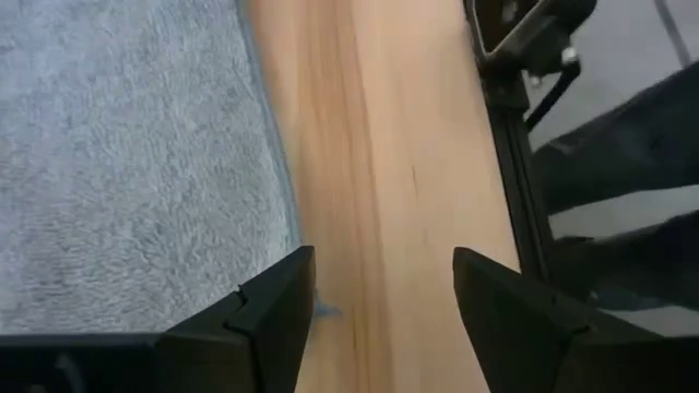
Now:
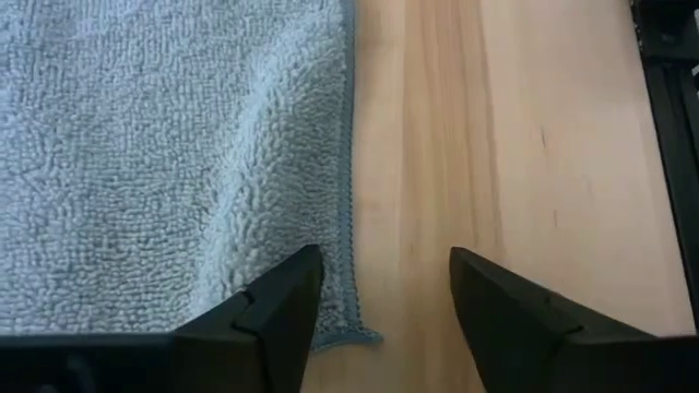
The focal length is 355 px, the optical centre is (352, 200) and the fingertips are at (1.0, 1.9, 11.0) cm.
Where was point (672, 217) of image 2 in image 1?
[510, 224]
